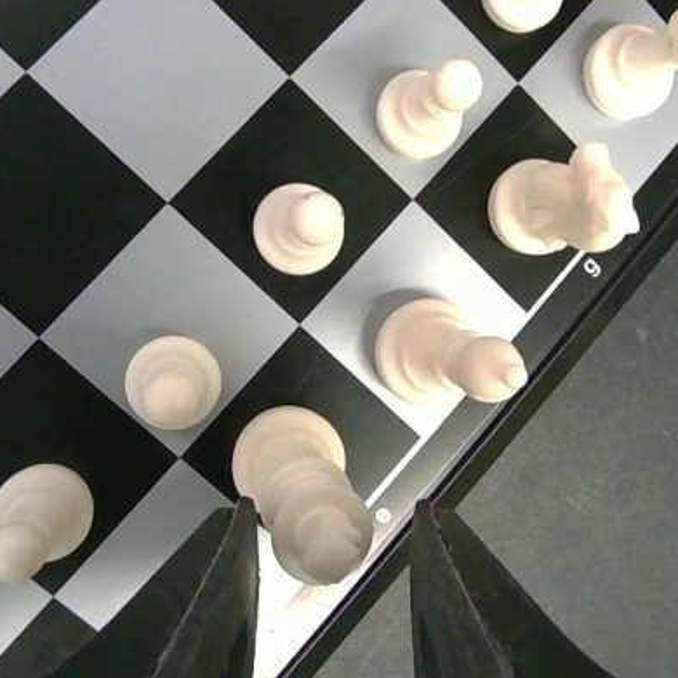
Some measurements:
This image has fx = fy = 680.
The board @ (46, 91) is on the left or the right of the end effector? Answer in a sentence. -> The board lies to the gripper's left.
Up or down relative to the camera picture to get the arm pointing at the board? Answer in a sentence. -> Per the wrist feed, pointing the jaws at the board needs a move up.
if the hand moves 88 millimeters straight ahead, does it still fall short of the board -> No
